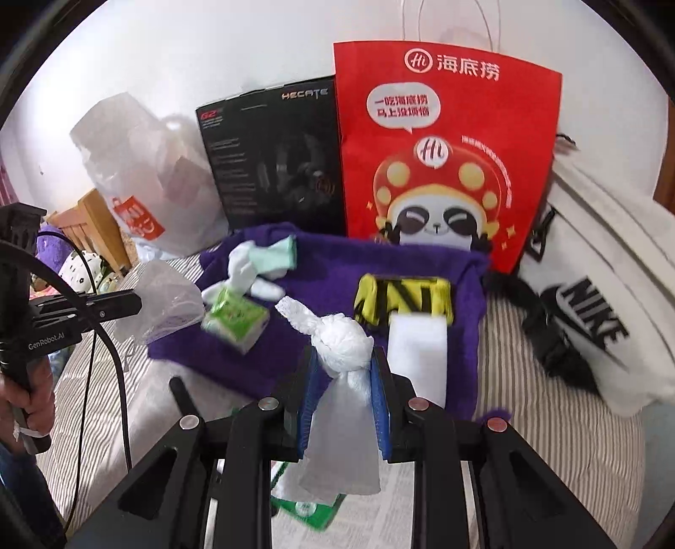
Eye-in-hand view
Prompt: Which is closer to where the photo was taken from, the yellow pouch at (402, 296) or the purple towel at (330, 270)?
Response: The yellow pouch

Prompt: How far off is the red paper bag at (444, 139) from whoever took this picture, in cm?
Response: ~22.0 centimeters

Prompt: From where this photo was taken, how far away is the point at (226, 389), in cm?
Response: ~23.1 centimeters

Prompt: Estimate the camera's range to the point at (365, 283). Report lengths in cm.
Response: ~27.8 centimeters

